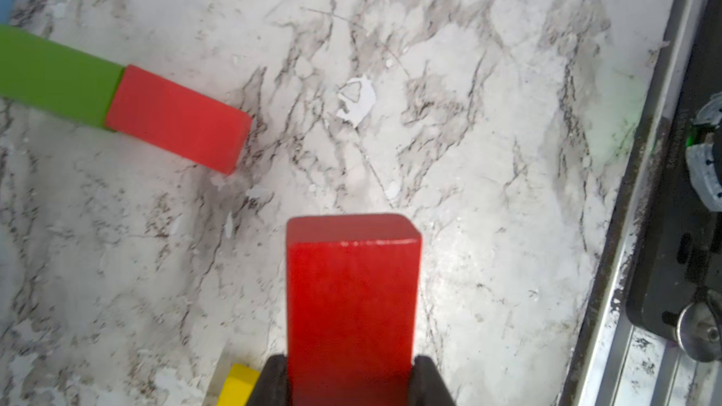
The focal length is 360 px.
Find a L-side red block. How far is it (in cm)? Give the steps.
Position in the image: (353, 257)
Endpoints: (288, 345), (412, 344)
Apparent span = √((412 − 288)² + (345 − 344)²) = 124 px
Real span ≈ 2.7 cm
Depth = focal length × real span ÷ apparent span = 360 × 2.7 ÷ 124 = 7.8 cm
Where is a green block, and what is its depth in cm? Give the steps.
Position in the image: (30, 69)
Endpoints: (38, 107), (60, 44)
Apparent span = √((60 − 38)² + (107 − 44)²) = 67 px
Real span ≈ 2.9 cm
Depth = focal length × real span ÷ apparent span = 360 × 2.9 ÷ 67 = 15.6 cm
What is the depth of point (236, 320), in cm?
18.6
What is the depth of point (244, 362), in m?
0.184
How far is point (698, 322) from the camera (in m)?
0.194
